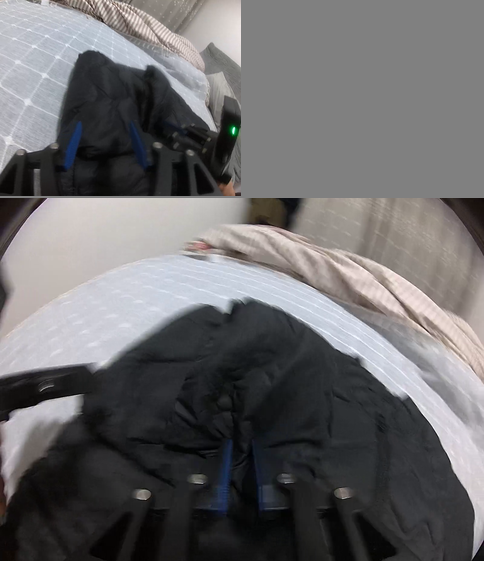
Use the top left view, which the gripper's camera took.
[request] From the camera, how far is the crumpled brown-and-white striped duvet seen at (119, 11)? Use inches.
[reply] ~21.8 inches
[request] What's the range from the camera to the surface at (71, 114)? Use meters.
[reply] ~0.141 meters
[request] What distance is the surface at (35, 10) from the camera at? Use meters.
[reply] ~0.303 meters
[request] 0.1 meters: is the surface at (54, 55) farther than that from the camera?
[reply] yes
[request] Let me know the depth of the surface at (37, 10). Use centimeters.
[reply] ~30.8 centimeters
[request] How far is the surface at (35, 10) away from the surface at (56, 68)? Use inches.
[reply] ~16.5 inches
